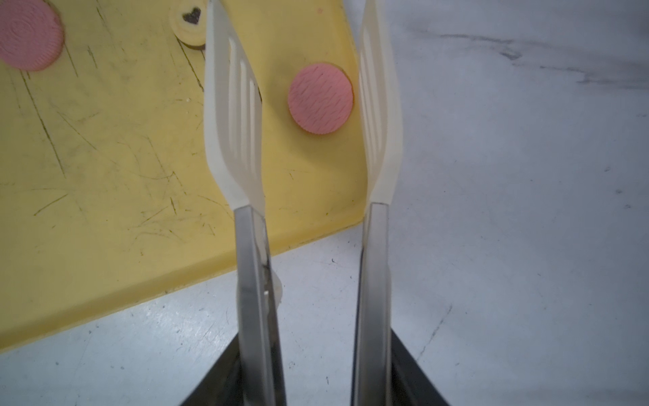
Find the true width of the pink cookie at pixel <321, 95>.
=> Best guess: 42 mm.
